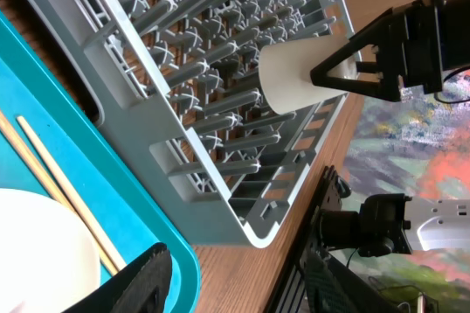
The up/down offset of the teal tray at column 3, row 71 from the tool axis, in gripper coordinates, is 37 mm up.
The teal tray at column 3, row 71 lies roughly 228 mm from the fingertips.
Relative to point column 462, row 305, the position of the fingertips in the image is higher.
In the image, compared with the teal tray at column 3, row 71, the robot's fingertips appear lower.
